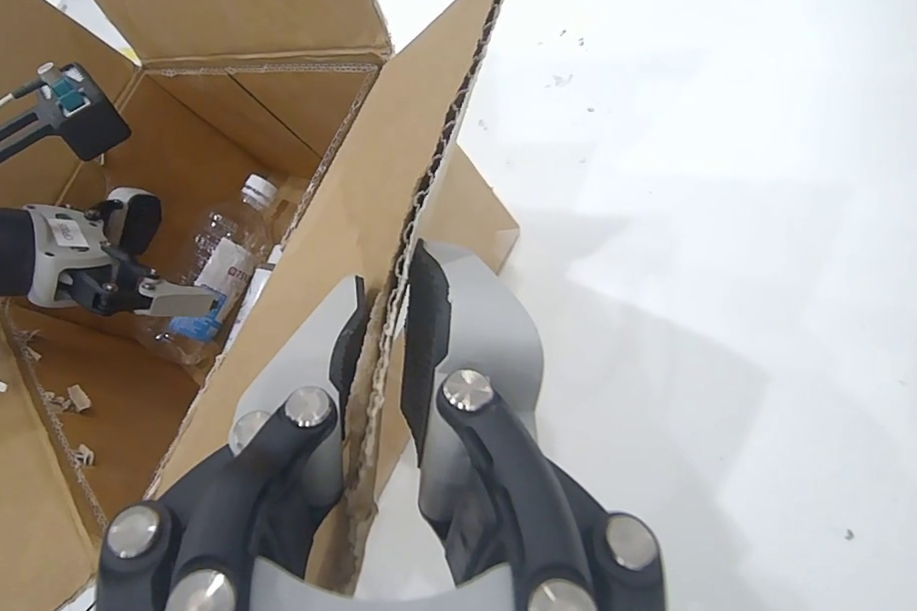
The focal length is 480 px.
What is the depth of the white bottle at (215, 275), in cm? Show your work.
Real span ~ 17.7 cm
Edges: (163, 356), (273, 186)
Span in the image = sqrt((273 - 163)**2 + (356 - 186)**2) = 202 px
Depth = focal length * real span / span in the image = 480 * 17.7 / 202 = 42.1 cm
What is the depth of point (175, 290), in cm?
33.7
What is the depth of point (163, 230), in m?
0.41
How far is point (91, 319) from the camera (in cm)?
38.8
